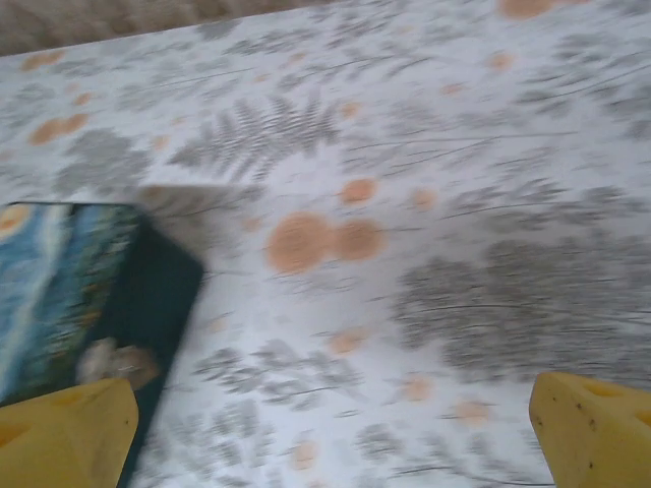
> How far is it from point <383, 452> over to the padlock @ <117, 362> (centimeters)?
14.9 cm
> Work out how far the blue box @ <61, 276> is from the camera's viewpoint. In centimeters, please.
21.8 cm
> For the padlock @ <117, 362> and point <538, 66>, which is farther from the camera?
point <538, 66>
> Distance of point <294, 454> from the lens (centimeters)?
21.1 cm
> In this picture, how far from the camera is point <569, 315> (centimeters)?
20.3 cm
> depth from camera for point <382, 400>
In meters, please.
0.211 m
